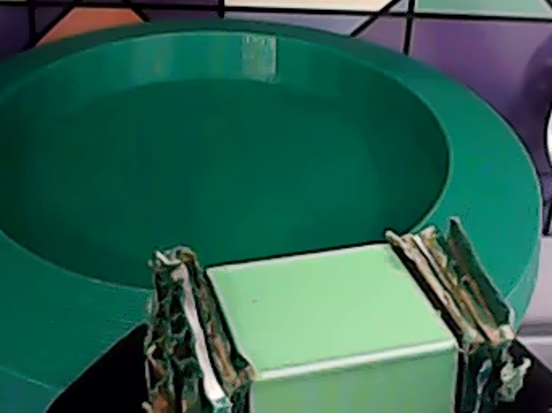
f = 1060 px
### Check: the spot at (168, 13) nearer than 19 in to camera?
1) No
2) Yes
2)

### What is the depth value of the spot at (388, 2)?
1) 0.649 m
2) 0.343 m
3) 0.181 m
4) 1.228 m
2)

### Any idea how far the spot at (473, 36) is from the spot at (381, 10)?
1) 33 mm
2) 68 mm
1)

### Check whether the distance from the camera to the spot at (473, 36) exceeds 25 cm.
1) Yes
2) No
1)

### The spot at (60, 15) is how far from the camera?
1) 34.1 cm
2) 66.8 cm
1)

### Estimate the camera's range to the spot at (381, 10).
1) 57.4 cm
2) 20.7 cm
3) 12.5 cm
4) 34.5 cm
4)

